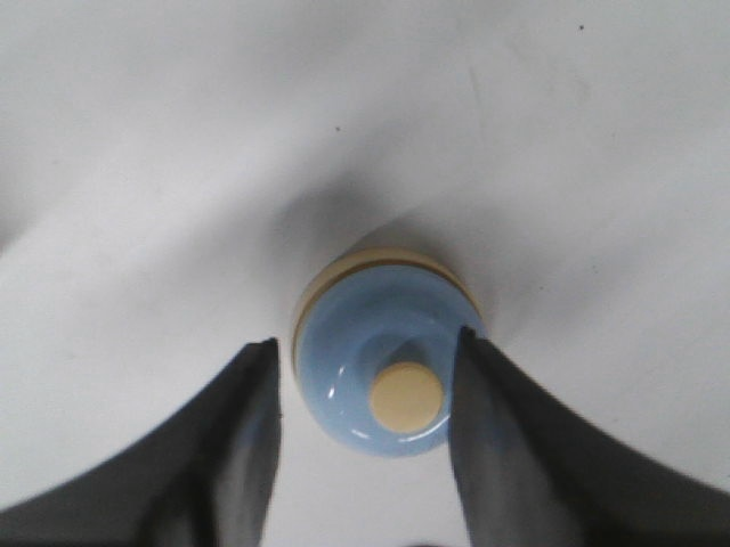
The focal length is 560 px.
(1) In this photo, does the point at (16, 243) lie less than 7.7 centimeters from the point the shot was taken from? Yes or no?
Solution: No
(2) The point at (711, 264): less than 11 centimeters from camera? Yes or no?
Solution: No
(3) I need to know: is the point at (411, 452) over 30 centimeters from the camera? Yes or no?
Solution: No
